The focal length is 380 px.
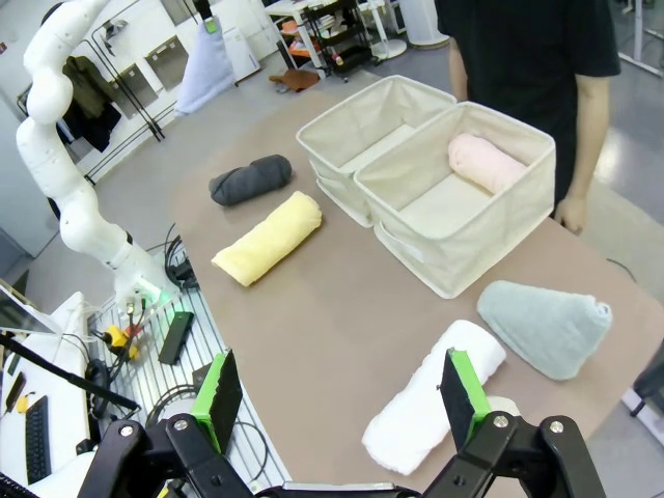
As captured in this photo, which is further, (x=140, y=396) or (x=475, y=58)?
(x=140, y=396)

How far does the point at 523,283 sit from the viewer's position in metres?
0.539

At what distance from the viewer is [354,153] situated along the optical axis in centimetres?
85.4

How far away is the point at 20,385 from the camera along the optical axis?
976mm

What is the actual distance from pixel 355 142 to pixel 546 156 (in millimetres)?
459

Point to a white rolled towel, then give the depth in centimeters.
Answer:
(430,400), 42.3 centimeters

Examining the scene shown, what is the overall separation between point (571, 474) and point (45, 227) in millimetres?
5005

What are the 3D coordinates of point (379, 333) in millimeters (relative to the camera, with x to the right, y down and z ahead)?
(74, 119, 582)

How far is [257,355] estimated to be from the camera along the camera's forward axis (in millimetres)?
637

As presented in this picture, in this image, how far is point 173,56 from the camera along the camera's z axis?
139.19 inches

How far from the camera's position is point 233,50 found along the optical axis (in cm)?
362.6

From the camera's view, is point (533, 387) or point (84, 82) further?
point (84, 82)

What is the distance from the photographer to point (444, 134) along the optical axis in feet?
2.154

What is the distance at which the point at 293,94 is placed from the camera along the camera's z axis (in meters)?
3.197

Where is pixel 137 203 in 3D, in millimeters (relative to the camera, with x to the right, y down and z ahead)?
(-1758, -486, 3056)

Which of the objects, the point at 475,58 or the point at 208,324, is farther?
the point at 208,324

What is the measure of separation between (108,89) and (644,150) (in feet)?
15.655

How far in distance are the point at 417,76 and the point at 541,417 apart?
2867 millimetres
